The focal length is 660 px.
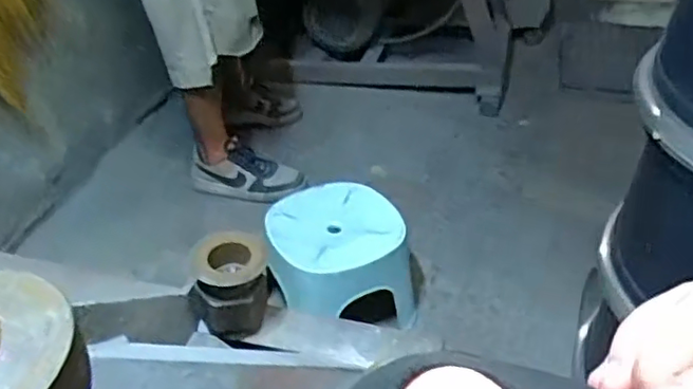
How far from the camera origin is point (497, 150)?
1509mm

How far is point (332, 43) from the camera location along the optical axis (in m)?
1.757

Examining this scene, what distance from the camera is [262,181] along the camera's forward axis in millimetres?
1392

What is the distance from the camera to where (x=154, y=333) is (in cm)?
66.4

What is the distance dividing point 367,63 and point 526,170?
1.675 ft

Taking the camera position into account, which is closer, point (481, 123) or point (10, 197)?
point (10, 197)

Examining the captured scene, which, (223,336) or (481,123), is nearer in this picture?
(223,336)

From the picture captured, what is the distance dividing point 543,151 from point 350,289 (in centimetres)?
65.9

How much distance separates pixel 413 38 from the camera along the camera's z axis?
1.749 meters

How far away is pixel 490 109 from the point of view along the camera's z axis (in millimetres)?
1616

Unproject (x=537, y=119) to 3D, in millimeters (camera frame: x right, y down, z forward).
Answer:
(453, -177, 1559)

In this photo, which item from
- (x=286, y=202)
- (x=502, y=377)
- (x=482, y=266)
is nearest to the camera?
(x=502, y=377)

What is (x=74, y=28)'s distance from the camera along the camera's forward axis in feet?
4.278

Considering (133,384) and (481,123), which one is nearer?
(133,384)

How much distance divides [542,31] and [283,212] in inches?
44.79

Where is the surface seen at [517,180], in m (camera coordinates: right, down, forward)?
(0.369, -0.031, 1.420)

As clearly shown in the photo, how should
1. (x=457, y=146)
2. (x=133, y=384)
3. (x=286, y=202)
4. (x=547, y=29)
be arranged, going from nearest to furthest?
(x=133, y=384) < (x=286, y=202) < (x=457, y=146) < (x=547, y=29)

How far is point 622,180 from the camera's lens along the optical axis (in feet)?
4.500

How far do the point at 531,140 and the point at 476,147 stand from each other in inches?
4.97

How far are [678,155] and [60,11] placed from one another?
1119 millimetres

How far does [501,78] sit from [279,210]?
799 mm

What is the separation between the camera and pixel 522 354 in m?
1.156

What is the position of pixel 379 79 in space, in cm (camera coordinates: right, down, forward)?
(8.6, -29.5, 169.1)
